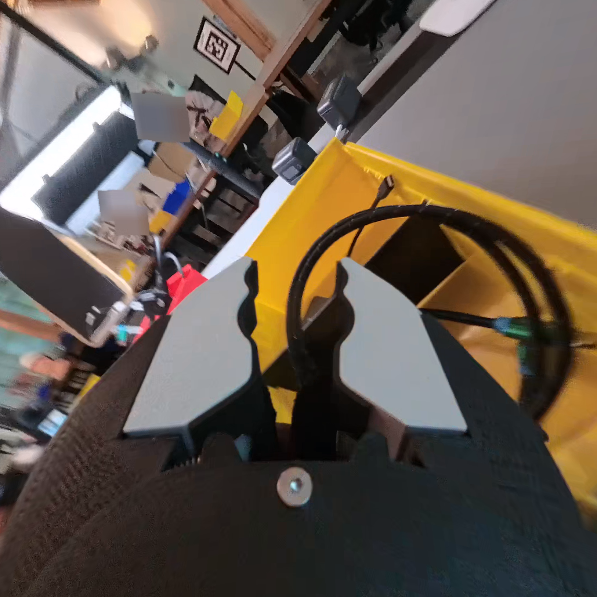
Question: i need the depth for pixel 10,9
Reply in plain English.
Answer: Pixel 10,9 sits 100.3cm from the camera.

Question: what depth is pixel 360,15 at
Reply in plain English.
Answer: In this image, the depth of pixel 360,15 is roughly 147.5cm.

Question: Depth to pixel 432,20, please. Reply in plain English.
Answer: Seen from the camera, pixel 432,20 lies at a depth of 45.8cm.

